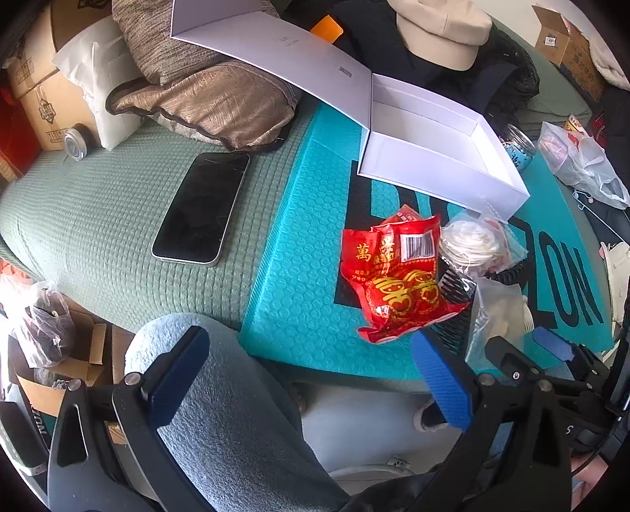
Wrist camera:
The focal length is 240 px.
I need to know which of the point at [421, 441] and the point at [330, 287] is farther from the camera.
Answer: the point at [421, 441]
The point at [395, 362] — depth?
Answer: 18.1 centimeters
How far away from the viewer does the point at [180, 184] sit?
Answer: 25.4 centimeters
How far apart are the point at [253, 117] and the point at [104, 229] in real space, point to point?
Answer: 25.0 centimeters
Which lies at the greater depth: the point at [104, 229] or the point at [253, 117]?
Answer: the point at [253, 117]
